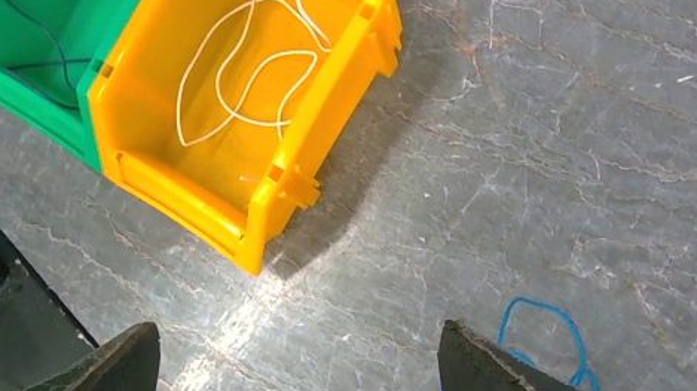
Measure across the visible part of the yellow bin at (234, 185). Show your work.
Real size ~ 12.6 cm
Edge pixels: (139, 4), (345, 120)
Apparent size = sqrt((345 - 139)**2 + (120 - 4)**2) = 236 px
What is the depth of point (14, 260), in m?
0.41
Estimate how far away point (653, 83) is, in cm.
30.9
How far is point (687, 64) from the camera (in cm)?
30.5
